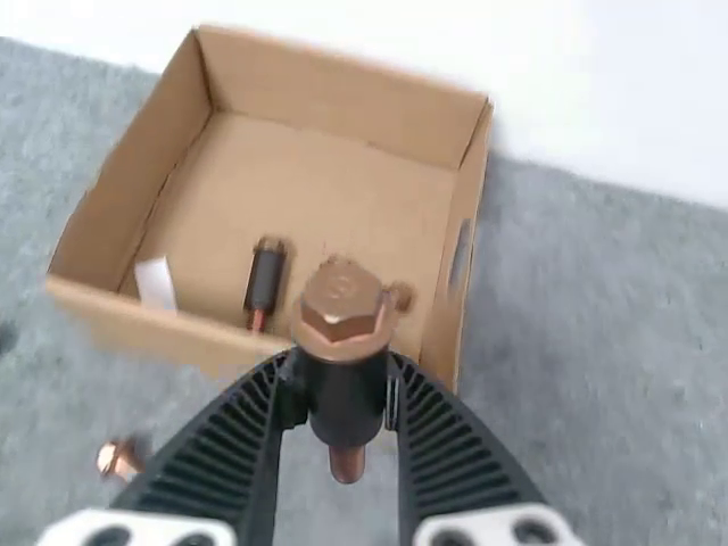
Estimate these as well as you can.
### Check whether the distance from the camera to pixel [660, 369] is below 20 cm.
Nope.

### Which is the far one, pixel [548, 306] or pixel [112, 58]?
pixel [112, 58]

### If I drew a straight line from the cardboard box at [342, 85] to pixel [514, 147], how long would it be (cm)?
14.0

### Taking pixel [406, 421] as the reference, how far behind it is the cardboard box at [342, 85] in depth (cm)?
23.0

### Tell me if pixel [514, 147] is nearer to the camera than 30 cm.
Nope.

